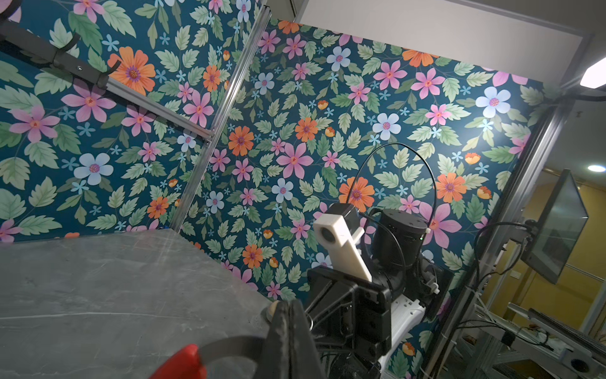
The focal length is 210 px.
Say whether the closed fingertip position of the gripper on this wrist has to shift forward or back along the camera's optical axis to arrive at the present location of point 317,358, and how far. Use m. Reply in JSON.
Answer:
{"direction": "back", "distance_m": 0.031}

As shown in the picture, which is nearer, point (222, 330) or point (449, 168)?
point (222, 330)

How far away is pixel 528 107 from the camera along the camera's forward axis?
60.8cm

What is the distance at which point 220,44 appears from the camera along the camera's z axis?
0.768 metres

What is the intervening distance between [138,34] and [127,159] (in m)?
0.323

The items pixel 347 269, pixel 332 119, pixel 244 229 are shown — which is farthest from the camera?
pixel 244 229

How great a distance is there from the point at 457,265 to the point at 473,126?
397 mm

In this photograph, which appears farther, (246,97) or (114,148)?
(246,97)

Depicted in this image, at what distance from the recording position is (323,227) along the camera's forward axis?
0.233 metres

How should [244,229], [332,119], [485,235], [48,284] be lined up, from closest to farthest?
[48,284] → [485,235] → [332,119] → [244,229]

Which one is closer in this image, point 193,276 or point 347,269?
point 347,269

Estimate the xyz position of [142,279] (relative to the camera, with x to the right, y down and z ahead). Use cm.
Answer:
(-38.2, 21.1, 54.6)

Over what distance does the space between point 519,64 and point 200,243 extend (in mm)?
1231

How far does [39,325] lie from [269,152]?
69.1 cm

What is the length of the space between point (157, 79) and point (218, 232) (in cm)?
54.0

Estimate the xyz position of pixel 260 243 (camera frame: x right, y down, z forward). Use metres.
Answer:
(-0.117, 0.190, 0.827)

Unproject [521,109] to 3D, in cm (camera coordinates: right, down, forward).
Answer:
(66.9, -22.3, 61.2)

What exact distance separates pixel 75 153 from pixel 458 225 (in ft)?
3.520

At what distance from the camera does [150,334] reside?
1.390ft

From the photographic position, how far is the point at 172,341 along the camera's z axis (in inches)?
16.95

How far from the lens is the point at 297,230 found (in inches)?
31.22

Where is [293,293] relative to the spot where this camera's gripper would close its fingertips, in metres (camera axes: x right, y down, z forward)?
(0.010, 0.299, 0.682)

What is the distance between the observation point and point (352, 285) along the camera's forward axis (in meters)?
0.233

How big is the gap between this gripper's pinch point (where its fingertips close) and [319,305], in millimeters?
142

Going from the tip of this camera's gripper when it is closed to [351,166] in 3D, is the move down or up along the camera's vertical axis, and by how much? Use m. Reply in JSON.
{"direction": "up", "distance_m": 0.133}

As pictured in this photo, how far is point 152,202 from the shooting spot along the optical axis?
78.9cm

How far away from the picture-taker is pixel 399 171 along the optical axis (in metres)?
0.700
